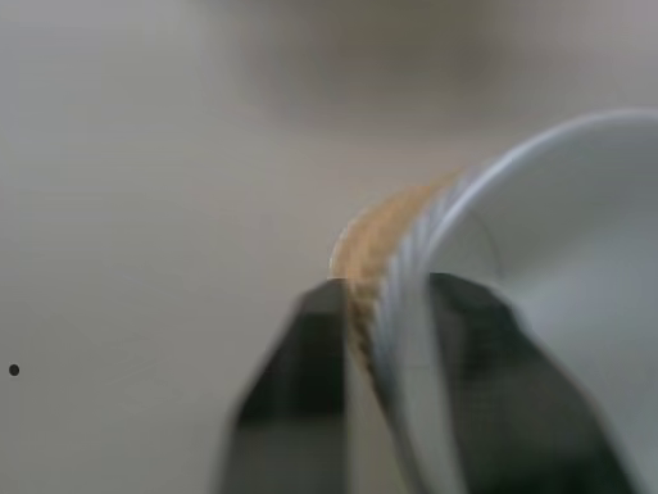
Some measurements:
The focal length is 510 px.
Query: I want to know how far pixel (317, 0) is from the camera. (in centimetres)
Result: 15.3
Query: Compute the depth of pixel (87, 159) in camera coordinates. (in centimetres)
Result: 14.5
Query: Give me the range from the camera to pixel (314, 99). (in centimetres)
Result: 15.6
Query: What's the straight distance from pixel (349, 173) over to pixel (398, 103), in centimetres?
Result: 2.8
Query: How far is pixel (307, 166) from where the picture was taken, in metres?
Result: 0.158
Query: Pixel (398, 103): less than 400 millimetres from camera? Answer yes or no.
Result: Yes
